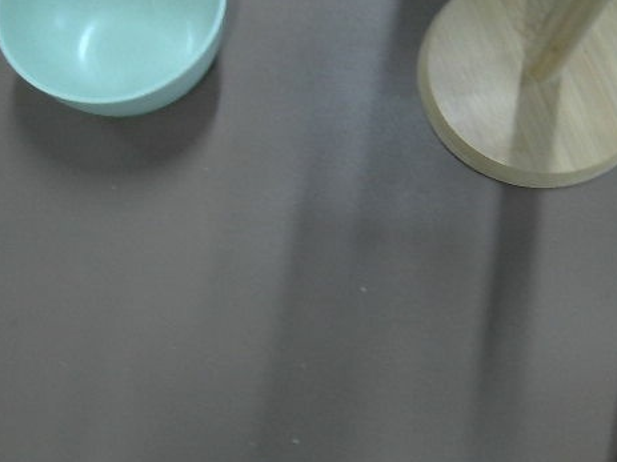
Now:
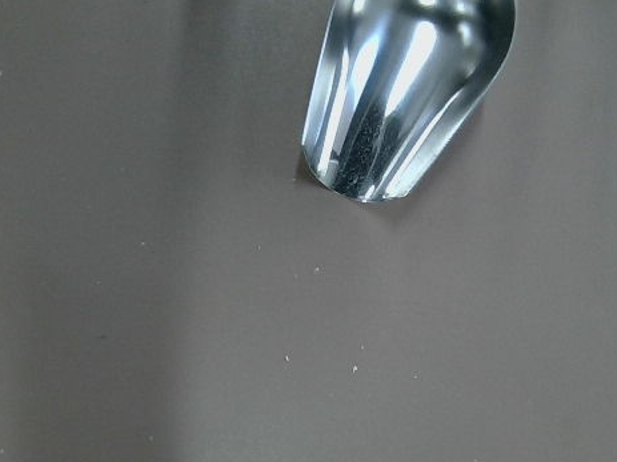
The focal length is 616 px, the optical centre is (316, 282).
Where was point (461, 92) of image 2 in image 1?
out of view
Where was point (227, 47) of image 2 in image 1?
[520, 417]
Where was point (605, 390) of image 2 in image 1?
out of view
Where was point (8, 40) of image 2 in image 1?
[305, 407]
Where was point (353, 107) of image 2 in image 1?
out of view
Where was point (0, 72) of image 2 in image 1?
[296, 439]
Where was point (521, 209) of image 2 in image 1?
out of view
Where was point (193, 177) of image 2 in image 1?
out of view
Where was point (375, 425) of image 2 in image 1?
out of view
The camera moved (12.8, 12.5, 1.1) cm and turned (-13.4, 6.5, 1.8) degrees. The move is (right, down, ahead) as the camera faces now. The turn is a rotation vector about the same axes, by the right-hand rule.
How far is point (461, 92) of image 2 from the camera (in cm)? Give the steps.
Same point in image 1: out of view, so can't triangulate
Depth by eye ~ 34.1 cm
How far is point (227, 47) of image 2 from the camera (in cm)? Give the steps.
Same point in image 1: (520, 417)
Lens distortion: small
With the camera's turn undone = (520, 417) rotated by (13.4, -6.5, -1.8) degrees = (443, 264)
Parallax in y = 264 - 47 = 217 px
Pixels from centre = 264 - 282 = -18 px
Depth = (focal length * move down - pixels from centre * move ahead) / parallax = (616 * 12.5 - (-18) * 1.1) / 217 = (7700 - (-19.8)) / 217 = 7719.8 / 217 = 35.6 cm
